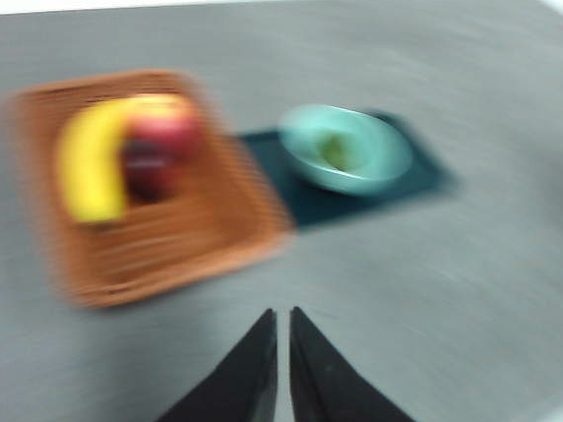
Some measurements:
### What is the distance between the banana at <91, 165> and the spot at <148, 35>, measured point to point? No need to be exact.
Around 36 centimeters.

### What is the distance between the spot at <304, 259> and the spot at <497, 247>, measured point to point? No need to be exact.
Around 23 centimeters.

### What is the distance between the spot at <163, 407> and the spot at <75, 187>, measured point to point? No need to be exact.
Around 22 centimeters.

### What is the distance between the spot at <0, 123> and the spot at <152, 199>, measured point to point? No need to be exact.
Around 23 centimeters.

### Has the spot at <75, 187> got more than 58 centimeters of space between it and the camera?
No.

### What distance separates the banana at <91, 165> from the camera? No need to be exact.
Around 45 centimeters.

